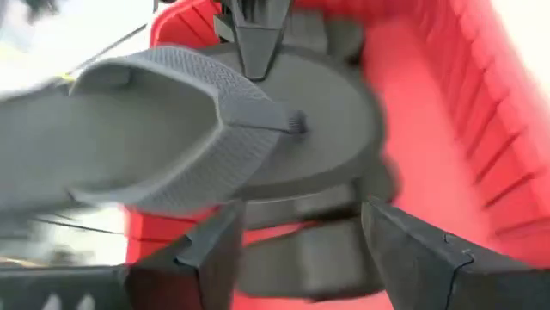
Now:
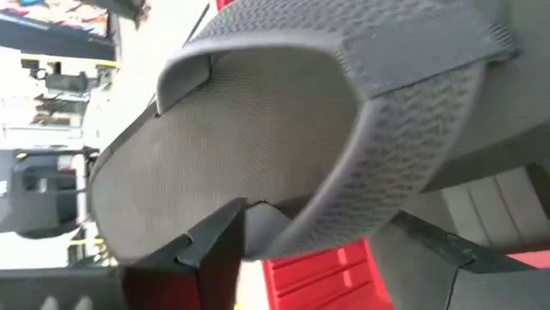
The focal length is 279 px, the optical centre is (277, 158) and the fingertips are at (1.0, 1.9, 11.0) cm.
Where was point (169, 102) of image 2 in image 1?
[84, 89]
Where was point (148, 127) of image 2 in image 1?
[52, 100]
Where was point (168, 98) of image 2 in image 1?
[85, 86]
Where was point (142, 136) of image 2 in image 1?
[43, 105]
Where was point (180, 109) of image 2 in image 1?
[91, 98]
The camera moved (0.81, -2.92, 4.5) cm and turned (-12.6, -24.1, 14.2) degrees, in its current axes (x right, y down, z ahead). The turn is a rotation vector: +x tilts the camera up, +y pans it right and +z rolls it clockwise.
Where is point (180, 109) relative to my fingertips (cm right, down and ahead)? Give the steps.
Same point in image 1: (91, 98)
Lens distortion: small
With the camera's turn undone = (91, 98) rotated by (12.6, 24.1, -14.2) degrees = (210, 76)
Shift in y = 76 - 109 = -33 px
Pixels from centre = 76 - 158 = -82 px
Depth = (focal length * move down - pixels from centre * move ahead) / shift = (279 * (-2.92) - (-82) * 4.5) / (-33) = (-814.68 - (-369)) / (-33) = -445.68 / (-33) = 13.5 cm
Right of the camera = (x - centre x) * depth / focal length = (180 - 277) * 13.5 / 279 = -4.7 cm
Down from the camera = (y - centre y) * depth / focal length = (109 - 158) * 13.5 / 279 = -2.4 cm
Offset = (right, down, depth) - fingertips = (-4.7, -2.4, 13.5) - (1.0, 1.9, 11.0) = (-5.7, -4.3, 2.5) cm
Between the fingers? no
